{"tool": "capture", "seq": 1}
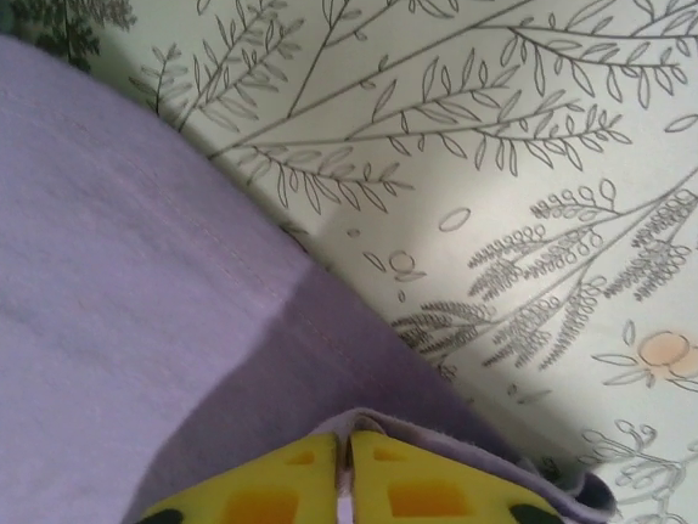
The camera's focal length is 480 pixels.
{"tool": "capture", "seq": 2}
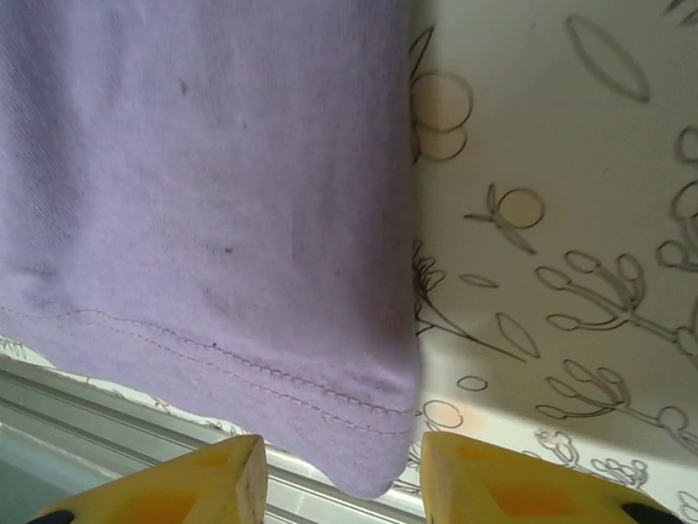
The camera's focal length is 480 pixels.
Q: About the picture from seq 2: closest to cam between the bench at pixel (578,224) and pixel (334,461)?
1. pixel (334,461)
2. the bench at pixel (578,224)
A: 2.
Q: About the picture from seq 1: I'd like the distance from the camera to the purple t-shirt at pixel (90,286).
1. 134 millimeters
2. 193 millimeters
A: 1.
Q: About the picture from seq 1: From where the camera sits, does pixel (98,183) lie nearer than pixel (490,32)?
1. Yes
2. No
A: 2.
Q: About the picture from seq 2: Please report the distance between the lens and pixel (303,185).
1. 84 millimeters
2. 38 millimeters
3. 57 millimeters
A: 1.
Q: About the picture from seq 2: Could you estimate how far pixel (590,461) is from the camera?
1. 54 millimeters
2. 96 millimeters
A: 2.
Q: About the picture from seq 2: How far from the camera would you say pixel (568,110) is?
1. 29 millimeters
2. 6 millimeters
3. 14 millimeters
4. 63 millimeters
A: 4.
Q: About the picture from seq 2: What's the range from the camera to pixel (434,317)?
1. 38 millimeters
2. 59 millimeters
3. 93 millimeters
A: 3.
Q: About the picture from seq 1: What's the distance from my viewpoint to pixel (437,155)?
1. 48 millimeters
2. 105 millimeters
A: 2.
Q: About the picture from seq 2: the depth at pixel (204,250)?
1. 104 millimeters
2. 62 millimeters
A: 1.
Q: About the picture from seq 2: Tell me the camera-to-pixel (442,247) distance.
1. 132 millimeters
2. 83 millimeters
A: 2.
